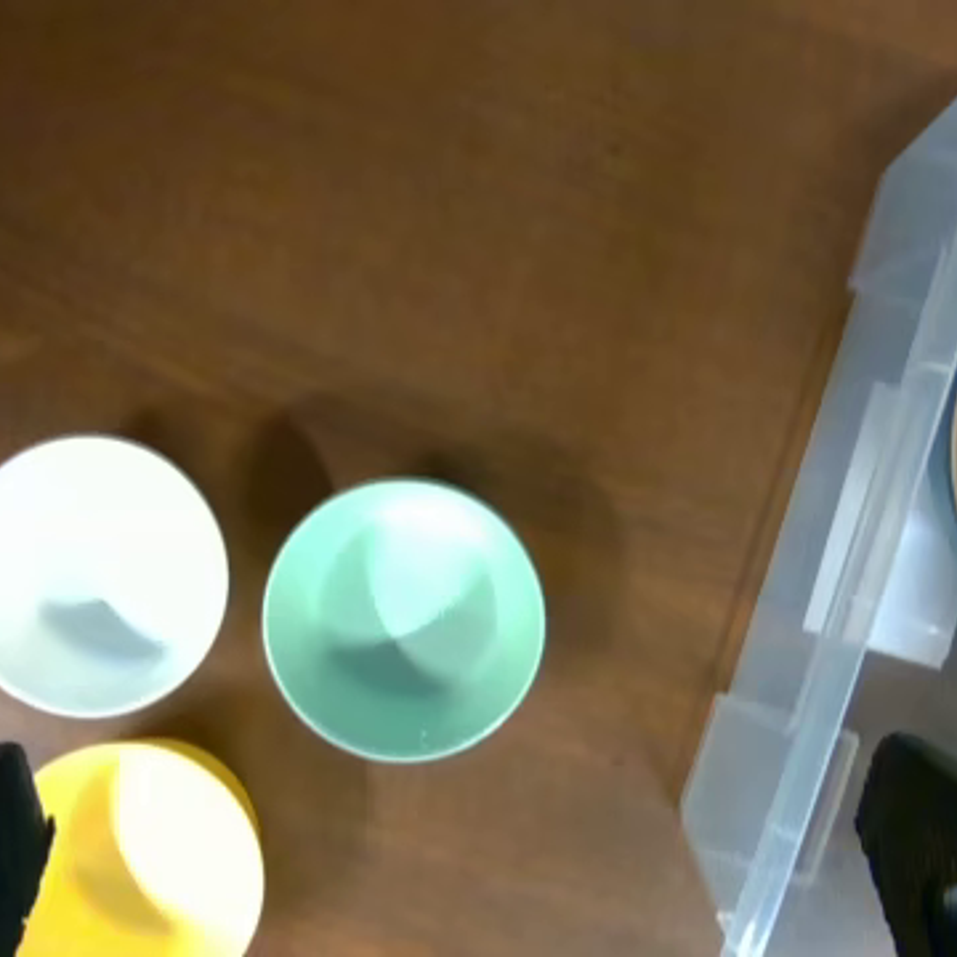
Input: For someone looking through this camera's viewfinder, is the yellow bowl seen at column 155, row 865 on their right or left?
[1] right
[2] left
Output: [2]
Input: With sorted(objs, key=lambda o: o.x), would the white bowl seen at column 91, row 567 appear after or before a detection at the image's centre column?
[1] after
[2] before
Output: [2]
